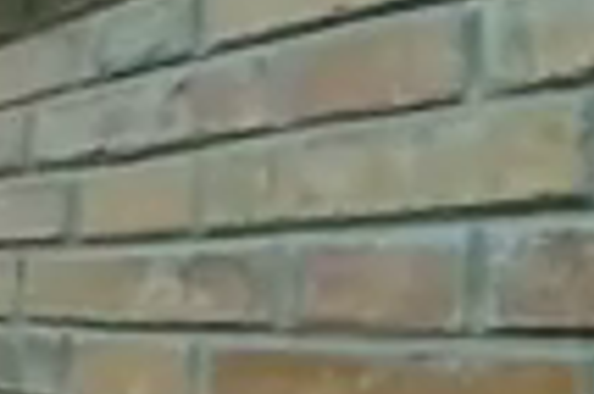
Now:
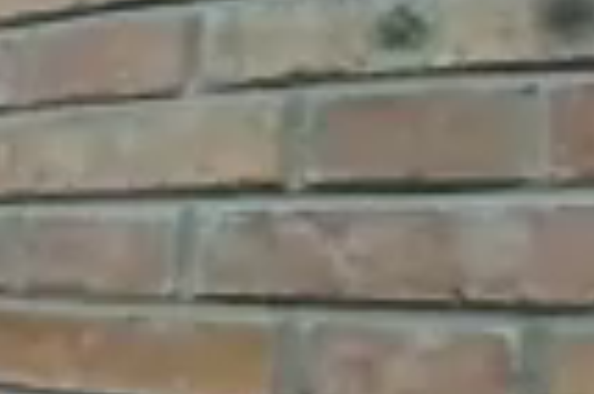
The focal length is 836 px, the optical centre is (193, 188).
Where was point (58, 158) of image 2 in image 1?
[324, 180]
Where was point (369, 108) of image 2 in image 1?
out of view
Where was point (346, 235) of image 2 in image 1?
out of view
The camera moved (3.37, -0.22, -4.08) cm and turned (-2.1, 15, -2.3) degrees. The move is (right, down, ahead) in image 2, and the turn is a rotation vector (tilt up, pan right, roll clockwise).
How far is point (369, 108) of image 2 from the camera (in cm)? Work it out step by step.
In image 1: out of view, so can't triangulate
Depth by eye ≈ 41.8 cm
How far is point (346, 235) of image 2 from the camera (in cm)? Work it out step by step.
In image 1: out of view, so can't triangulate
Depth by eye ≈ 41.7 cm
